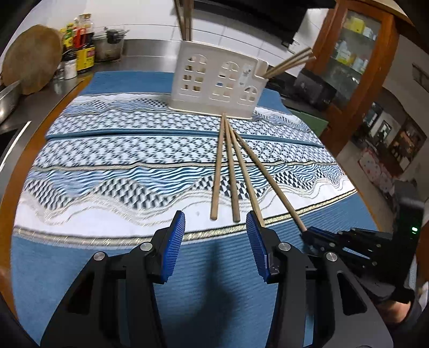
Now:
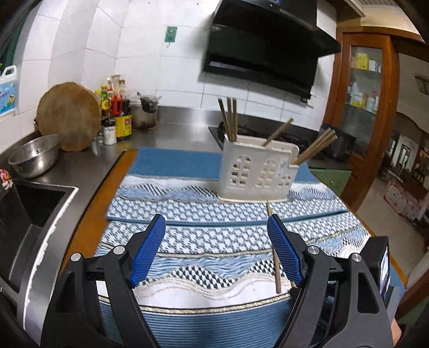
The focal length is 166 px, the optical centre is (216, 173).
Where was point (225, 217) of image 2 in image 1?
[171, 124]
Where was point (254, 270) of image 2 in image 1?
[200, 186]
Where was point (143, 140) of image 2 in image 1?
[104, 69]
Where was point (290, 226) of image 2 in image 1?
[251, 143]
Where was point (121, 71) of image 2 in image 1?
[91, 10]
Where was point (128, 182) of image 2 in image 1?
[76, 101]
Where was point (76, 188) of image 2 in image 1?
[28, 121]
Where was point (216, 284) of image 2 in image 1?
[145, 201]
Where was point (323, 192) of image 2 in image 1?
[296, 123]
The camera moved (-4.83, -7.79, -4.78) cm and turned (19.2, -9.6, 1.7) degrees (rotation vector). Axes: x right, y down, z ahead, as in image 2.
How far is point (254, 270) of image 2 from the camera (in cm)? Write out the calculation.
Match in image 1: (200, 186)
Lens distortion: too large to triangulate
Estimated depth: about 23.4 cm
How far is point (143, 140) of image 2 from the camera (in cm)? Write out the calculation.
Match in image 1: (104, 69)
Lens distortion: too large to triangulate
Estimated depth: about 72.6 cm
